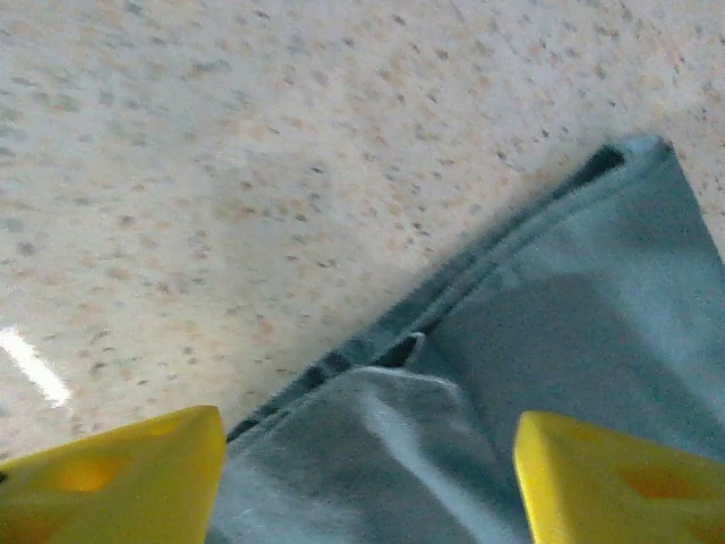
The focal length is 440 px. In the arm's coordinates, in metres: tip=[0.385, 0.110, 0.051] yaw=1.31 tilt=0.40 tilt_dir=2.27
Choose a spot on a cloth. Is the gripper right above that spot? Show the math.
Cloth: at (582, 312)
Where the gripper would land: (338, 369)
Error right in the image ≈ 0.082 m
Error up in the image ≈ 0.012 m
Image right, in the arm's axes = (cos(yaw), sin(yaw)) = (cos(1.31), sin(1.31)) = (0.258, 0.966)
Image up, in the arm's axes = (-sin(yaw), cos(yaw)) = (-0.966, 0.258)
Move = error right × image right + error up × image up = 0.082 × (0.258, 0.966) + 0.012 × (-0.966, 0.258) = (0.010, 0.082) m
New position = tip + move = (0.385, 0.110) + (0.010, 0.082) = (0.395, 0.192) m
Length of the move = √(0.010² + 0.082²) = 0.083 m
Lined up (within 0.02 m)? 0.083 ≥ 0.02, so no
